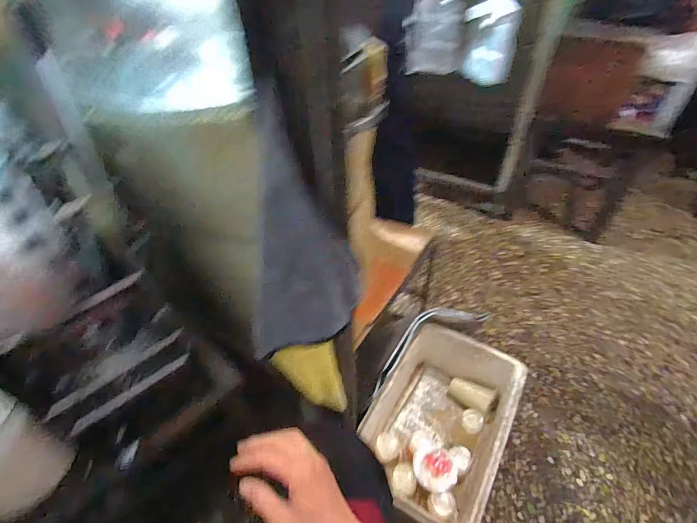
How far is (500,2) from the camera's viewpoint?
3.848 feet

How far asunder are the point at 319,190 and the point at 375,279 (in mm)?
695

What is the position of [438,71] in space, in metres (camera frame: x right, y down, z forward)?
(0.355, -0.754, 1.454)

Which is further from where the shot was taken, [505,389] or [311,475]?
[505,389]

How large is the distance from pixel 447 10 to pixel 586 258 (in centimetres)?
109.3

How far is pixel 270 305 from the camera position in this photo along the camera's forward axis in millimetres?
415

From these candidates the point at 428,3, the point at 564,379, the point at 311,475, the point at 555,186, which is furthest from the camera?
the point at 555,186

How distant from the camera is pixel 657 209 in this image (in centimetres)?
149.9

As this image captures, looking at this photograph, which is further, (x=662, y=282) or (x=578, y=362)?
(x=662, y=282)

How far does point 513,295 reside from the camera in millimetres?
1305

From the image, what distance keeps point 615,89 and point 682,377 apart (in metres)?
0.982

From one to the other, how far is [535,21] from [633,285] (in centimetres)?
99.3

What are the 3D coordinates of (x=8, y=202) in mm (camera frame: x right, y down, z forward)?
(-300, -52, 308)

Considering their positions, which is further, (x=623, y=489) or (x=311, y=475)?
(x=623, y=489)

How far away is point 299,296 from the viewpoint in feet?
1.323

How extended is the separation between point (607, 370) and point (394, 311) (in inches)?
25.89

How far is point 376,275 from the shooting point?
1014mm

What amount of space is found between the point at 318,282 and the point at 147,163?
39.0cm

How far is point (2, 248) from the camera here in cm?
30.3

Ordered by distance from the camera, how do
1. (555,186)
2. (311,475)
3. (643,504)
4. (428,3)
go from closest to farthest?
(311,475), (643,504), (428,3), (555,186)

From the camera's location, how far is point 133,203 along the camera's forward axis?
569mm

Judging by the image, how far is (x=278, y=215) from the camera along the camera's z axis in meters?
0.338

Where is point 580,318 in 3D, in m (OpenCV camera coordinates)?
(0.775, 0.191, 1.231)
